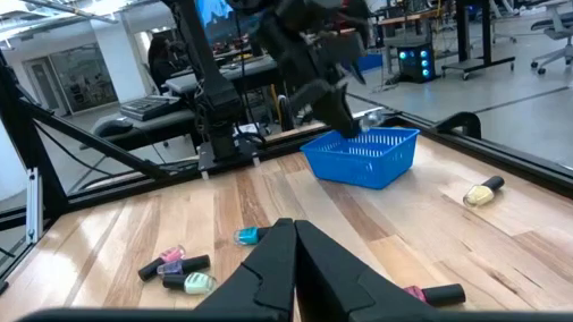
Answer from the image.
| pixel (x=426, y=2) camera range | 172.0 in |
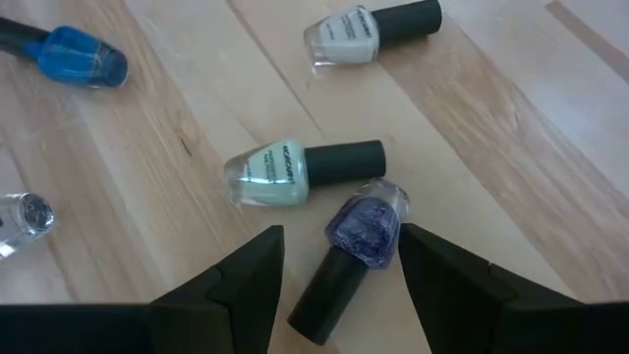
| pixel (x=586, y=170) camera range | 5.4 in |
